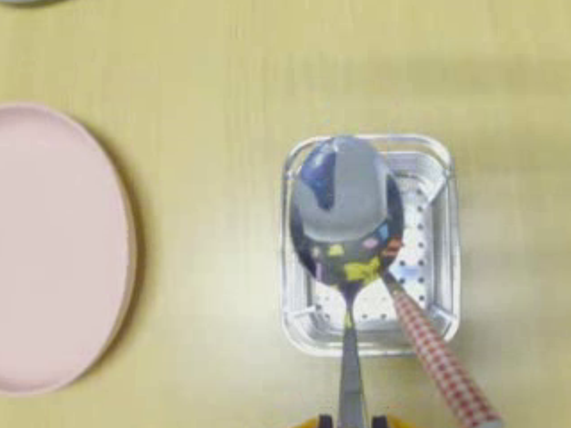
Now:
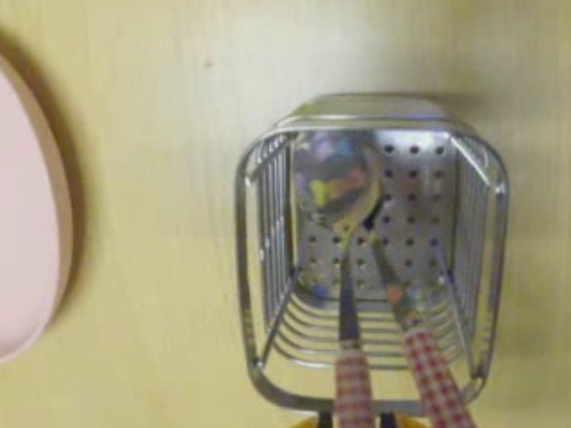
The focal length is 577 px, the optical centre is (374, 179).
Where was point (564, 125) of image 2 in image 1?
[517, 197]
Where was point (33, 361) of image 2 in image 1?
[68, 398]
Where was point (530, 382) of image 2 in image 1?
[522, 422]
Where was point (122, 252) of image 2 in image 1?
[170, 308]
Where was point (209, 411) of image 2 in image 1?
out of view
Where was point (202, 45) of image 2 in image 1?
[248, 147]
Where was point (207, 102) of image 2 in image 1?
[250, 188]
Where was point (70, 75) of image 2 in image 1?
[145, 166]
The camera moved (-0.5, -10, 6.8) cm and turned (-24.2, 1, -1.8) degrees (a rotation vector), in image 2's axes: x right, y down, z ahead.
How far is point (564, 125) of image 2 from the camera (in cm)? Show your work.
Match in image 1: (517, 197)
Lens distortion: too large to triangulate
Estimated depth ~ 25.7 cm
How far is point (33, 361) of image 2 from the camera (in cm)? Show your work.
Match in image 1: (68, 398)
Lens distortion: too large to triangulate
Estimated depth ~ 29.3 cm
